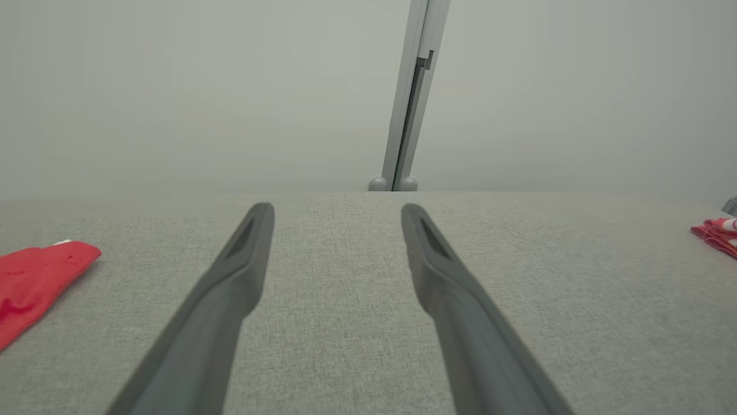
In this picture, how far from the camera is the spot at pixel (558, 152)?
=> 777 mm
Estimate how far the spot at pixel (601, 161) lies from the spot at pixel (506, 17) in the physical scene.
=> 442 mm
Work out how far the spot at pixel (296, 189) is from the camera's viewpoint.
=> 693 mm
